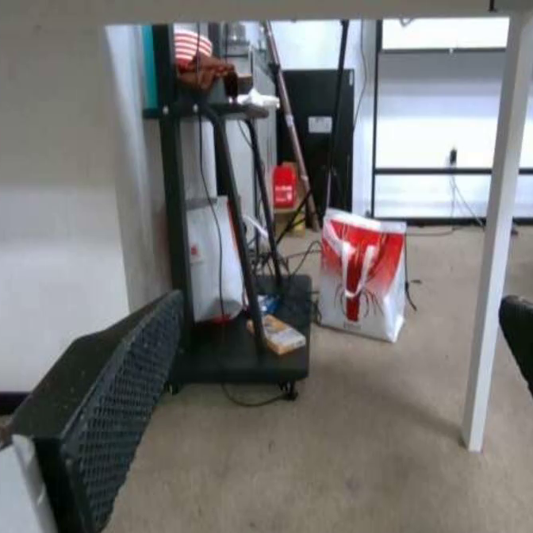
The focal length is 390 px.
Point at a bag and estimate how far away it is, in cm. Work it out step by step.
Pixel: (362, 292)
Edges: (321, 273), (405, 277)
Apparent size = √((405 - 321)² + (277 - 273)²) = 84 px
Real size ≈ 28.9 cm
Distance from the camera = focal length · real size / apparent size = 390 · 28.9 / 84 = 134.2 cm
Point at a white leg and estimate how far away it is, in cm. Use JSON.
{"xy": [523, 24], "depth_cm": 65.6}
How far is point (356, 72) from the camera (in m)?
2.722
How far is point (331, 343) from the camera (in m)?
1.330
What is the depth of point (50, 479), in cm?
6.7
